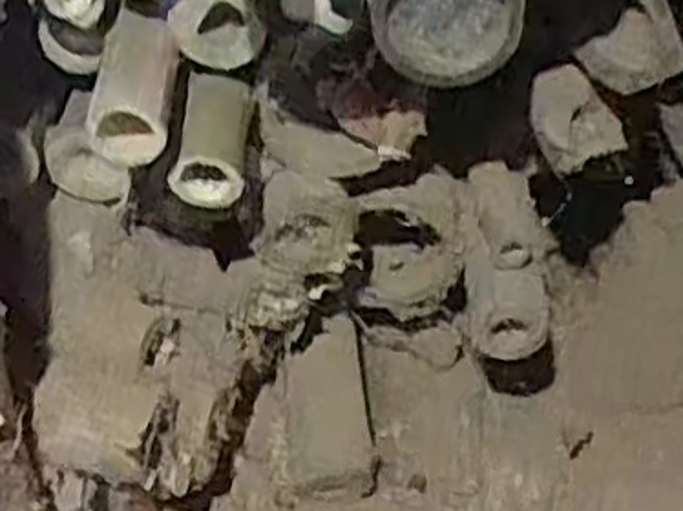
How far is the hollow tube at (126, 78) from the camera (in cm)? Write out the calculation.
Opposite edges: (151, 16), (119, 166)
Physical span: about 9.1 cm
Span in pixels = sqrt((151 - 119)^2 + (166 - 16)^2) = 153 px
Focal length: about 1090 px
Distance = focal length * physical span / span in pixels = 1090 * 9.1 / 153 = 64.8 cm
